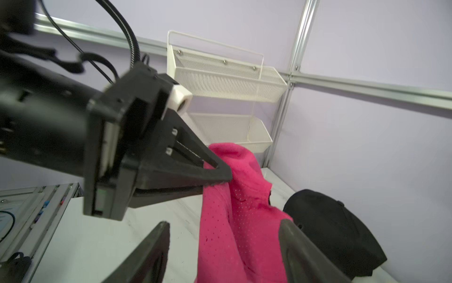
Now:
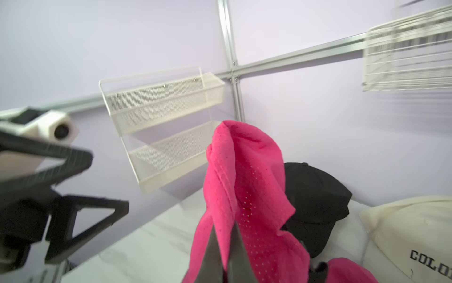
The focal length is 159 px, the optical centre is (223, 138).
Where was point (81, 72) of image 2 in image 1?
[155, 13]
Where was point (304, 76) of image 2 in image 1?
[376, 113]
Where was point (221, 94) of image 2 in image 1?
[275, 94]
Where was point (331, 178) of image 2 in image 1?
[368, 232]
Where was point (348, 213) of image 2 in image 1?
[370, 275]
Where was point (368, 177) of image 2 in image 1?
[404, 248]
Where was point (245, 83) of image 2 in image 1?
[298, 92]
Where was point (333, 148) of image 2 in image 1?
[374, 201]
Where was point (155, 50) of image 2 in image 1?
[229, 22]
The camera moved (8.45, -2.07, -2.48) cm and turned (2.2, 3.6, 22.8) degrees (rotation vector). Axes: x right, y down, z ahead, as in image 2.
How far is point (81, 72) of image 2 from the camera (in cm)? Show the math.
In image 1: (155, 13)
Lens distortion: small, but non-square pixels can throw off triangulation
Estimated depth ≈ 42.1 cm
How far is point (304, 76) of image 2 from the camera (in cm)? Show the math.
In image 1: (376, 113)
Lens distortion: small
Corrected for the turn = (376, 113) rotated by (-2.2, -3.6, -22.8) degrees = (338, 68)
Disparity in x = 338 - 304 = 34 px
Pixels from centre = 338 - 223 = 115 px
Depth = (focal length · move right - pixels from centre · move ahead) / disparity = (159 · 8.45 - 115 · (-2.48)) / 34 = (1343.55 - (-285.2)) / 34 = 1628.75 / 34 = 47.9 cm
